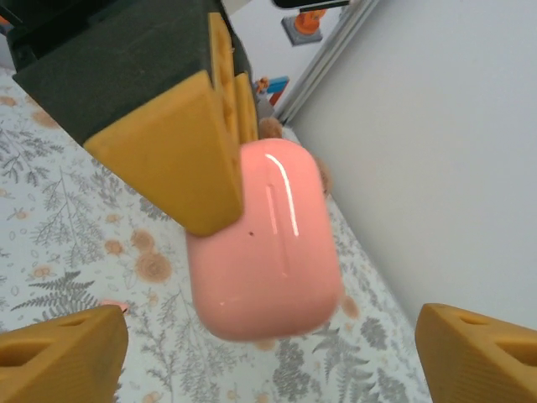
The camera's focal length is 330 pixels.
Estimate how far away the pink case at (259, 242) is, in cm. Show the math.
True size ≈ 5.6 cm
Opposite edges: (244, 145), (275, 336)
Apparent size = √((275 - 244)² + (336 - 145)²) = 193 px
Depth = focal length × true size / apparent size = 330 × 5.6 / 193 = 9.6 cm
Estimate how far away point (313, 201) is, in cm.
9.7
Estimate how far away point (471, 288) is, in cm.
59.8
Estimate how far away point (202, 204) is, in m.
0.088
